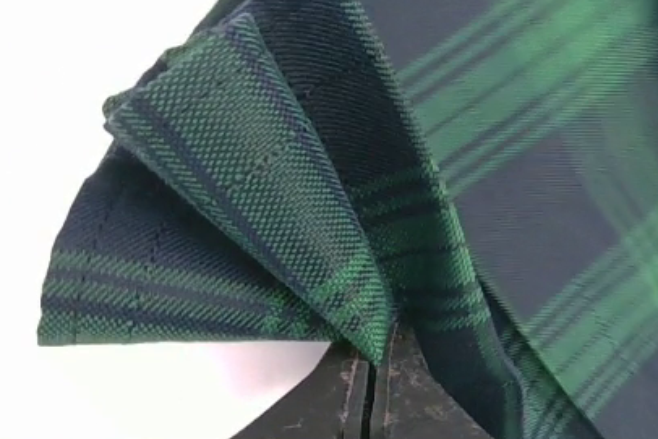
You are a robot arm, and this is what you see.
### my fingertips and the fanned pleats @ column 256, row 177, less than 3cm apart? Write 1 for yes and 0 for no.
0

